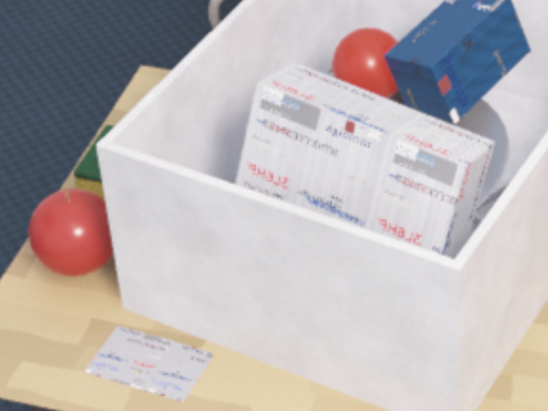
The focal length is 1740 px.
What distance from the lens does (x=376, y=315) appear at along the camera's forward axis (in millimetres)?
1248

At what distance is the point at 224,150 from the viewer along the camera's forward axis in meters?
1.47

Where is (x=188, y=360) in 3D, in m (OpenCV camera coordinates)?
(-0.066, 0.121, 1.360)

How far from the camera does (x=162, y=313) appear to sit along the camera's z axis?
4.548 ft

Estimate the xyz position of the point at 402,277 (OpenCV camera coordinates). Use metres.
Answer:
(0.090, 0.050, 1.208)

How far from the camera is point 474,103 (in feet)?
4.57

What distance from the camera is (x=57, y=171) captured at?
272.5cm

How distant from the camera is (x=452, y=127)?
1260 mm

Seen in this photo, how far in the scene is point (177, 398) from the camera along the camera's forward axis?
1331 millimetres

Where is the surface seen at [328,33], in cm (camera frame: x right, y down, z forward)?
(5.0, -15.6, 157.4)

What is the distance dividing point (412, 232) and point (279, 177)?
0.11 metres

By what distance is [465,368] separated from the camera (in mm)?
1250

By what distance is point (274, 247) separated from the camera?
126.2cm
